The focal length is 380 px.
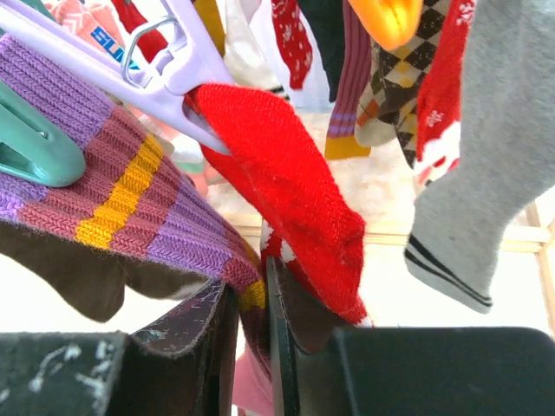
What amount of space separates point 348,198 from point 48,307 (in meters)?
0.497

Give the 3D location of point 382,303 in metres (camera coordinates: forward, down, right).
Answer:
(0.478, 0.121, 0.133)

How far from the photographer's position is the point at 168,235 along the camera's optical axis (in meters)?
0.122

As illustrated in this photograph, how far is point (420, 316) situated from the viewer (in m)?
0.460

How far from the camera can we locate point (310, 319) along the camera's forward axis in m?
0.083

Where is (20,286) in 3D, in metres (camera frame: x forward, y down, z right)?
(0.600, 0.130, -0.427)

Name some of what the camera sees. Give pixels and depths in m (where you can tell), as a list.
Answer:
- teal plastic clip (0,130): 0.100 m
- red sock (285,182): 0.124 m
- lilac clip (173,66)

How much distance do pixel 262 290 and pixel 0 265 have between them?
2.310 feet

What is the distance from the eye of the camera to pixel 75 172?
11.5 centimetres

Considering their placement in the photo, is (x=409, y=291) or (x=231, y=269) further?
(x=409, y=291)

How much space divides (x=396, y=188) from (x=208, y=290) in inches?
20.14

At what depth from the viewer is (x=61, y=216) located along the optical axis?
0.109 meters

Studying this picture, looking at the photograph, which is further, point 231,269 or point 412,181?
point 412,181

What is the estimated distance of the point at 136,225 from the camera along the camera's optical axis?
120 millimetres

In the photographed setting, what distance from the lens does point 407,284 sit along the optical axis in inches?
19.07

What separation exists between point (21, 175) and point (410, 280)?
0.465 meters

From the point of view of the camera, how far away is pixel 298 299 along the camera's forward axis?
97 mm
